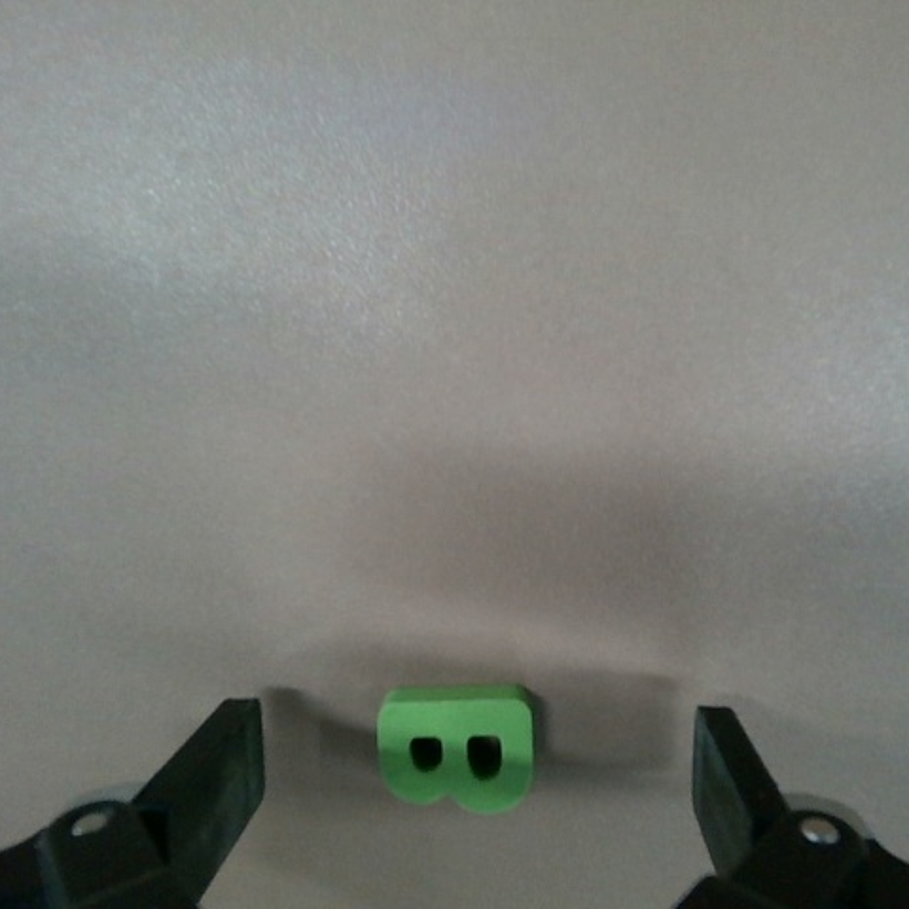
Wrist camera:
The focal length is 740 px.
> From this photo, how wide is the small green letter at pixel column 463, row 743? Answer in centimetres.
Probably around 3.1 centimetres.
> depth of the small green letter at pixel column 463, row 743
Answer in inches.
Close to 5.8 inches.
